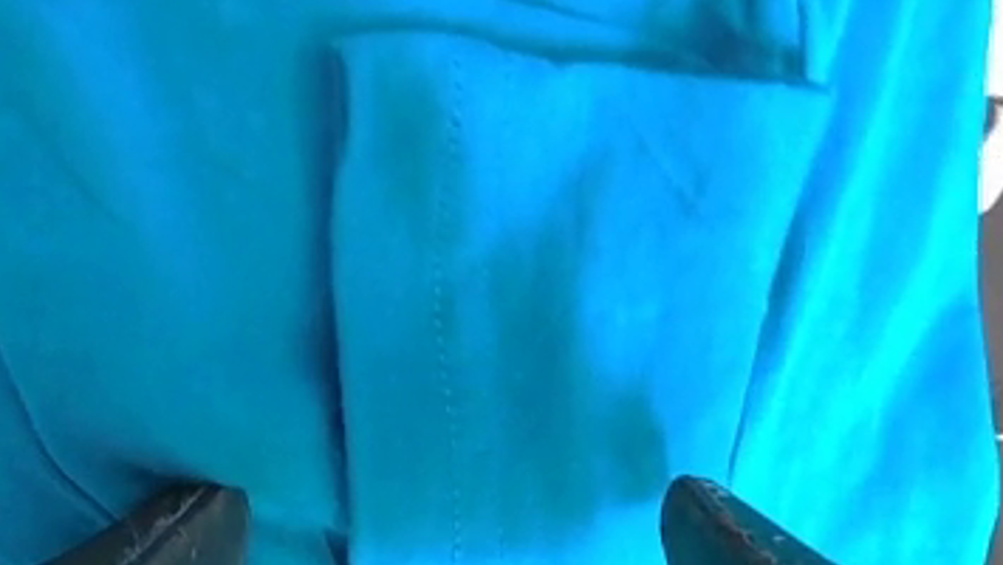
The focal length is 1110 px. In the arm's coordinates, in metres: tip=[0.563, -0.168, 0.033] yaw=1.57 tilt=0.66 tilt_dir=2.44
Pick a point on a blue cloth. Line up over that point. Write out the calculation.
Blue cloth: pixel (391, 103)
Going straight down, the gripper lands at: (447, 497)
Error right in the picture ≈ -0.006 m
Error up in the picture ≈ 0.053 m
Picture right, in the arm's axes = (cos(yaw), sin(yaw)) = (cos(1.57), sin(1.57)) = (0.001, 1.000)
Picture up, in the arm's axes = (-sin(yaw), cos(yaw)) = (-1.000, 0.001)
Move = error right * picture right + error up * picture up = -0.006 * (0.001, 1.000) + 0.053 * (-1.000, 0.001) = (-0.053, -0.006) m
Goal = tip + move = (0.563, -0.168) + (-0.053, -0.006) = (0.510, -0.174) m
Distance to move = sqrt((-0.053)^2 + (-0.006)^2) = 0.053 m
Lined up before moving (within 0.02 m)? 0.053 >= 0.02, so no
